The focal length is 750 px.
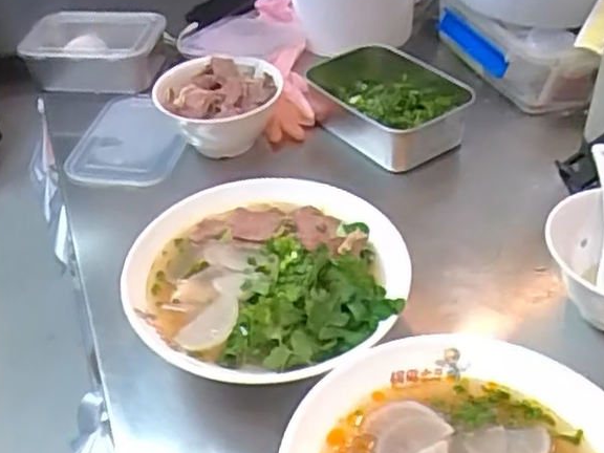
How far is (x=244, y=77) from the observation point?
2.912 feet

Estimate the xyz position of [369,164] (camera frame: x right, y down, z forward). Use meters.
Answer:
(0.076, -0.070, 0.846)

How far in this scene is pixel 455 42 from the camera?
1037mm

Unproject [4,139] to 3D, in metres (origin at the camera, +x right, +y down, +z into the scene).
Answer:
(-0.974, -0.284, 2.393)

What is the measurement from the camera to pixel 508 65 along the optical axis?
92.7 cm

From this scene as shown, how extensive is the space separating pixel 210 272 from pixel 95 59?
47.7 centimetres

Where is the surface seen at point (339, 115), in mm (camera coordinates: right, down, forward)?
(43, -128, 869)

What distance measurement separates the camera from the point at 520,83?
0.963 m

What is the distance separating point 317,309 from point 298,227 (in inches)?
3.75

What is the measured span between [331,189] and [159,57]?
513 mm

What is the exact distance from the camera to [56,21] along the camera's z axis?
104.4 centimetres

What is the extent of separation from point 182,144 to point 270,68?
5.38 inches

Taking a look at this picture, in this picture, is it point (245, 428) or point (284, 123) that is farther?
point (284, 123)

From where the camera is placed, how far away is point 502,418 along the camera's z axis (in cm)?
51.6

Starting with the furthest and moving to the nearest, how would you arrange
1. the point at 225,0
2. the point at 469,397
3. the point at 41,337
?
the point at 41,337, the point at 225,0, the point at 469,397

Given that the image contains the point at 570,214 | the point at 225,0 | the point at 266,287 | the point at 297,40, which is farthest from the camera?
the point at 225,0

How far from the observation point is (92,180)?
0.841 meters

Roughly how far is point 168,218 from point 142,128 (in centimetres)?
30.7

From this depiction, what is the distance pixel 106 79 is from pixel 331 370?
0.598 metres

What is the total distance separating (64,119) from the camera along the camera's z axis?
98.9 centimetres

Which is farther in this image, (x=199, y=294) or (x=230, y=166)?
(x=230, y=166)

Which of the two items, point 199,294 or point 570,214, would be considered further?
point 570,214

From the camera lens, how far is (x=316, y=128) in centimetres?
88.9
